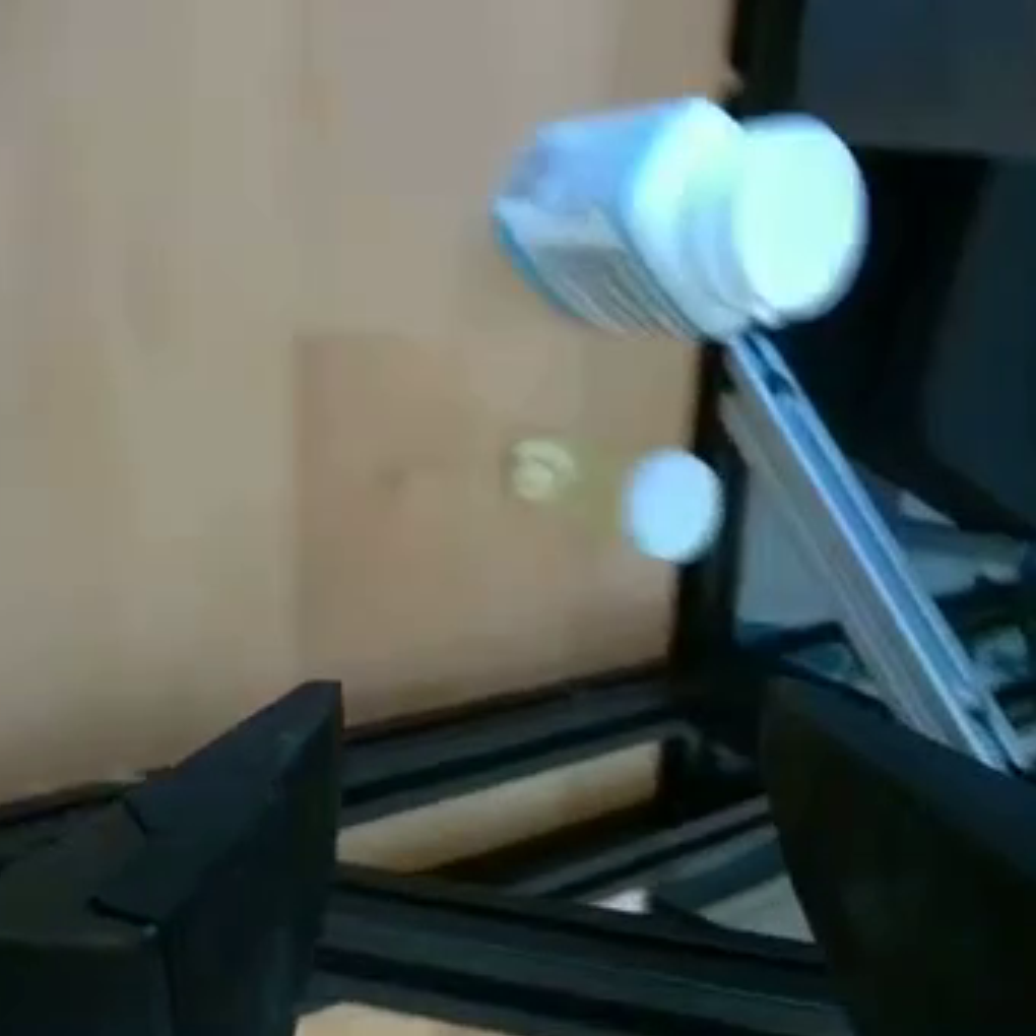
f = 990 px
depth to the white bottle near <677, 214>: 21.4 cm
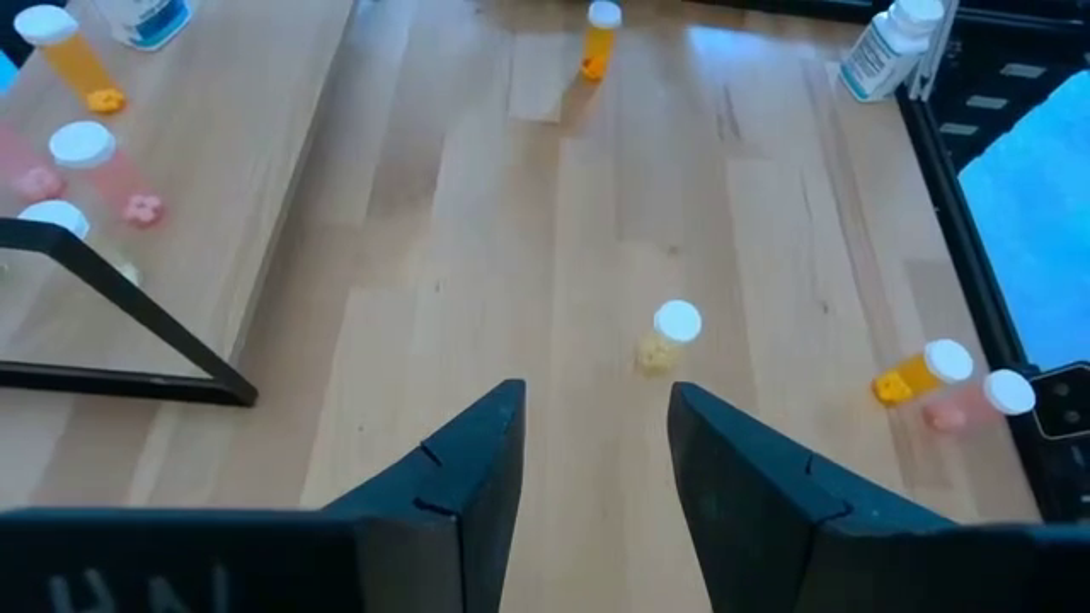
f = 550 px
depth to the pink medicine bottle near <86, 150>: 27.8 cm
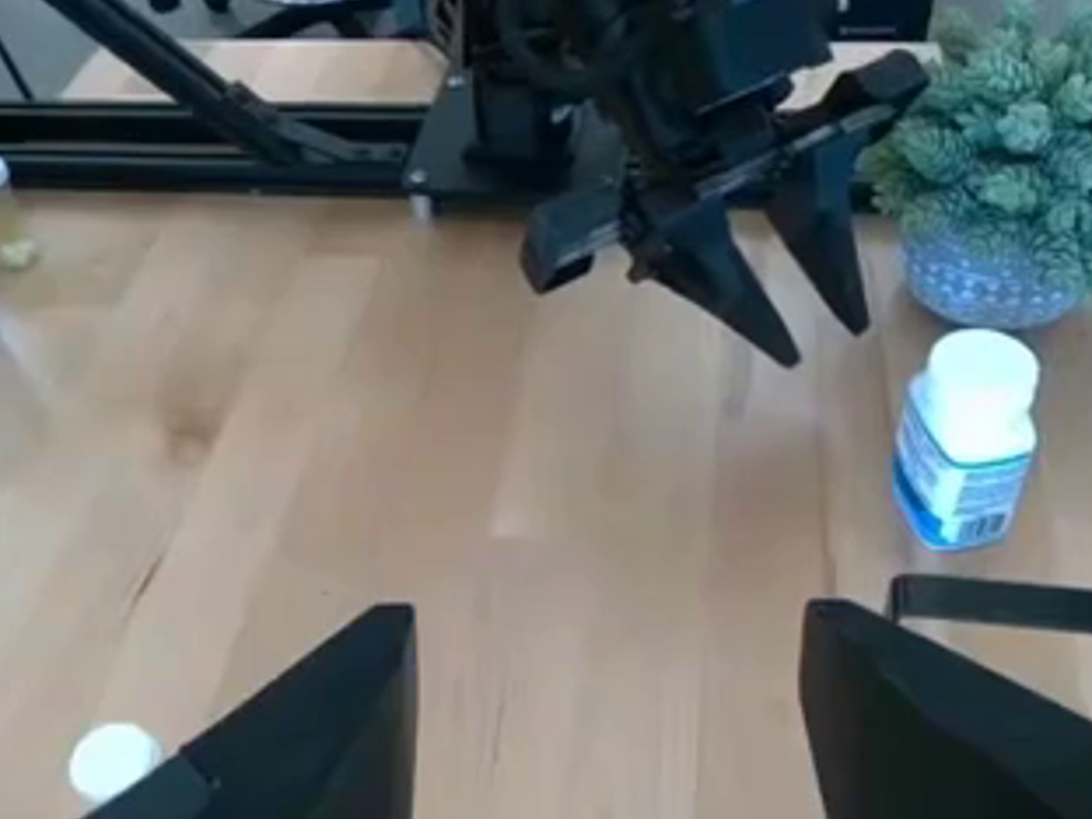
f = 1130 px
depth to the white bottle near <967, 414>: 42.5 cm
